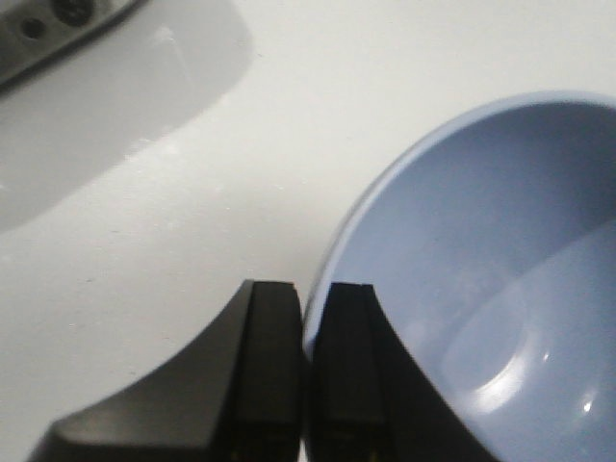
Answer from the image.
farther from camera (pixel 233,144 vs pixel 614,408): pixel 233,144
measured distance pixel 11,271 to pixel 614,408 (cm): 36.3
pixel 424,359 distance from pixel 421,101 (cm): 25.1
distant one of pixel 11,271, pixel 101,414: pixel 11,271
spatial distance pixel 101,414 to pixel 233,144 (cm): 30.5
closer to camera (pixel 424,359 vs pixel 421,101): pixel 424,359
